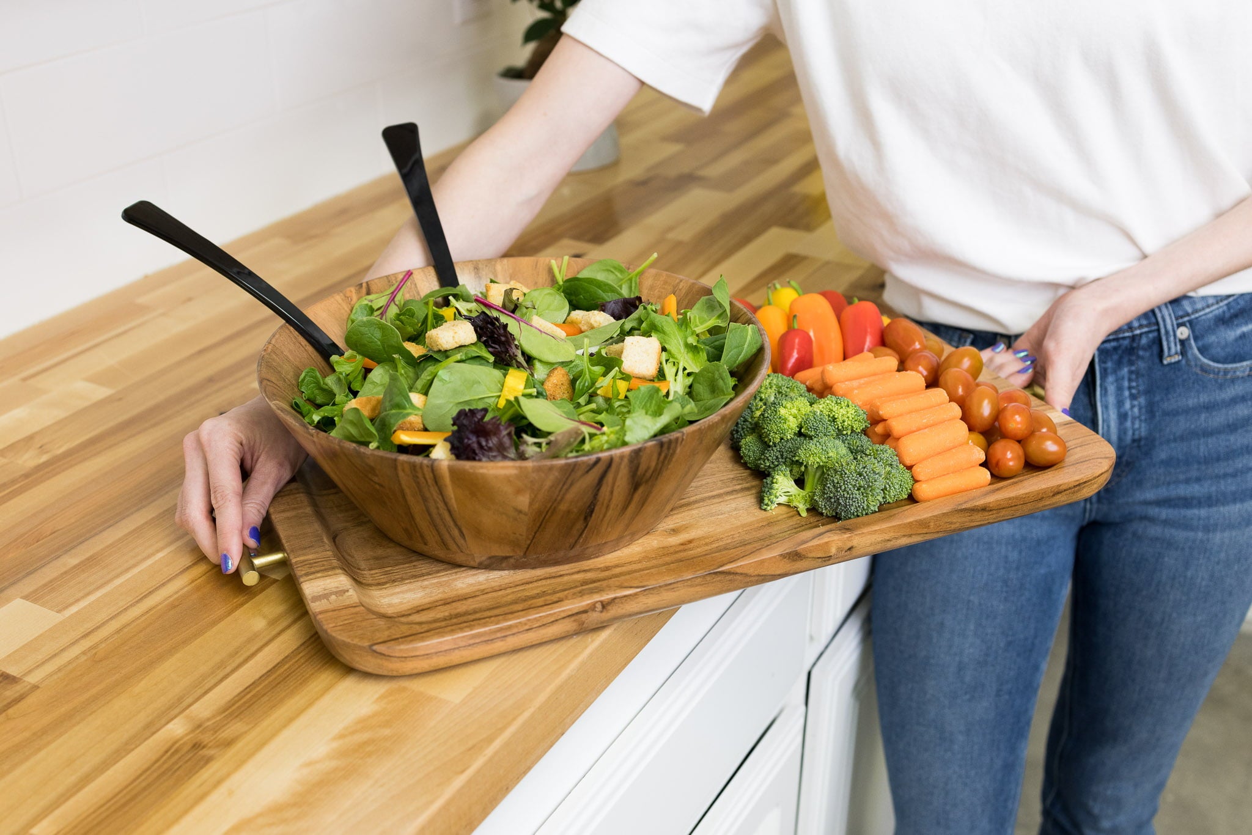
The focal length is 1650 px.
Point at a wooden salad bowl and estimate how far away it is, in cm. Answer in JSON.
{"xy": [505, 487], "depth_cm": 92.9}
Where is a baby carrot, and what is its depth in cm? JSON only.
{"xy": [885, 387], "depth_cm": 114.8}
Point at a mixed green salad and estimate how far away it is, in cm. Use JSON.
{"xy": [526, 367], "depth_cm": 103.7}
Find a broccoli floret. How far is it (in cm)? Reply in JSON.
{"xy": [850, 488], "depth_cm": 104.7}
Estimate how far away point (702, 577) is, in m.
1.005
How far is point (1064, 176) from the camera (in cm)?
123.6
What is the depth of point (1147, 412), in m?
1.274
